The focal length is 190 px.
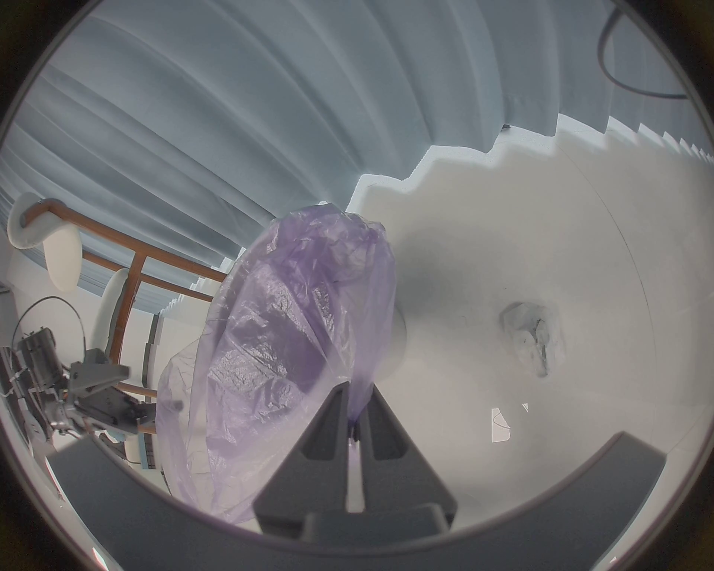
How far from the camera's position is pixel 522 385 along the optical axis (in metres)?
0.211

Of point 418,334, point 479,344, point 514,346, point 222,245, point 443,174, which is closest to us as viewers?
point 514,346

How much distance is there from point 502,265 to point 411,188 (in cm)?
27.9

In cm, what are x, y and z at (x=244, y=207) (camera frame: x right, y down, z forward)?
(-32.5, -23.1, 48.6)

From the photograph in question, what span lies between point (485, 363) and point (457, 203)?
31.5 cm

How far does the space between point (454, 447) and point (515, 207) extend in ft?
1.445

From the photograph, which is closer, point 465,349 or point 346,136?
point 465,349

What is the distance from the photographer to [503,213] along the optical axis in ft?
0.987

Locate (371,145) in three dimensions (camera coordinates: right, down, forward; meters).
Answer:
(0.035, -0.328, 0.384)

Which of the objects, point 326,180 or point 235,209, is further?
point 235,209

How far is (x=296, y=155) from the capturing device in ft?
1.129

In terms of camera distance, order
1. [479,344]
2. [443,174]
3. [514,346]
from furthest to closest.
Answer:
[443,174], [479,344], [514,346]

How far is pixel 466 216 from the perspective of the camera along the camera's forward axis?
0.341 m

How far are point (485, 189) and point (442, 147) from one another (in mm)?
181

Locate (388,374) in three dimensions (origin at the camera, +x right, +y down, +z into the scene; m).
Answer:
(0.059, 0.160, 0.333)

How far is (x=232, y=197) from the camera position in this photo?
448 millimetres

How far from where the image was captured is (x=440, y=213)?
37.6 cm

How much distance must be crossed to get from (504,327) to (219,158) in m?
0.679

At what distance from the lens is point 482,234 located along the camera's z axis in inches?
12.41

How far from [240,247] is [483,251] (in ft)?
2.802

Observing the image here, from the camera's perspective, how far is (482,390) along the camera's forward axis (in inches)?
9.51

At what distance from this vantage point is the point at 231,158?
36.3 cm

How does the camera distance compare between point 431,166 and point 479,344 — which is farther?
point 431,166
